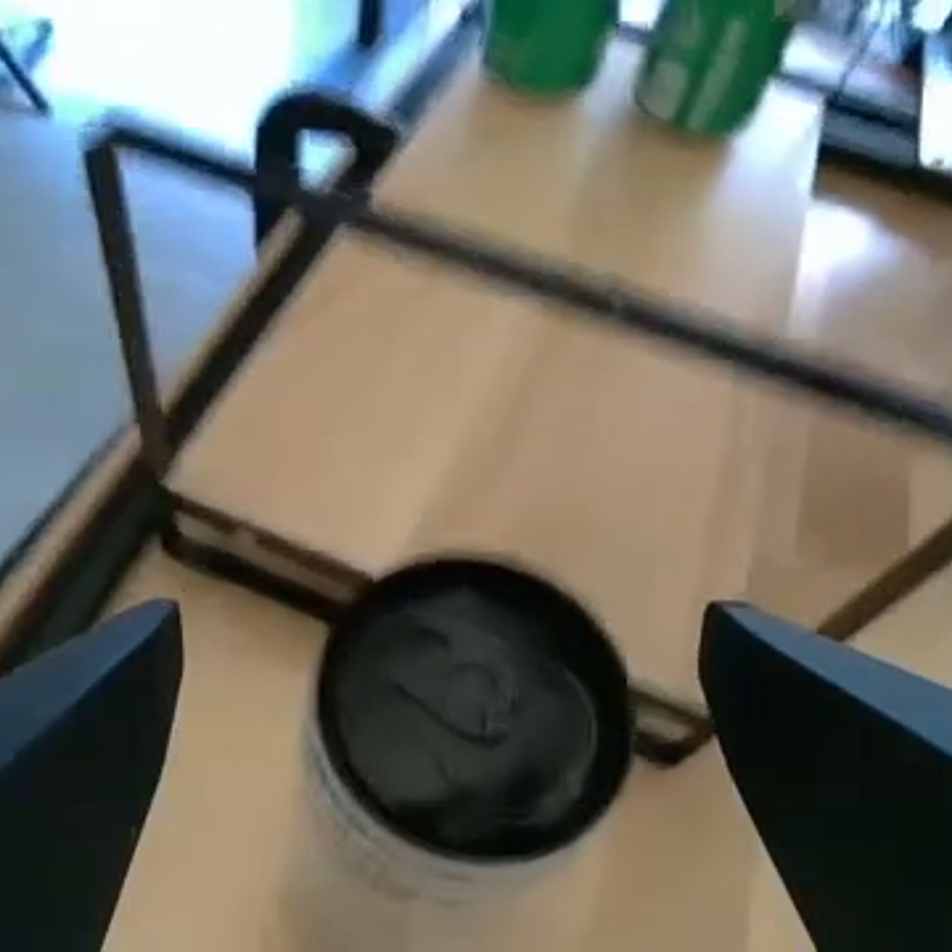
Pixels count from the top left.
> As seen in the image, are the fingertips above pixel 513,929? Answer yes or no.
yes
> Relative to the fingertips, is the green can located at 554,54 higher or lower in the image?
higher
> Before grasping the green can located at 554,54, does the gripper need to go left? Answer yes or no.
no
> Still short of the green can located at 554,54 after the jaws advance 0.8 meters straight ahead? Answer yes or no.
no
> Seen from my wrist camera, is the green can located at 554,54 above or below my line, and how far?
up 0.114 meters
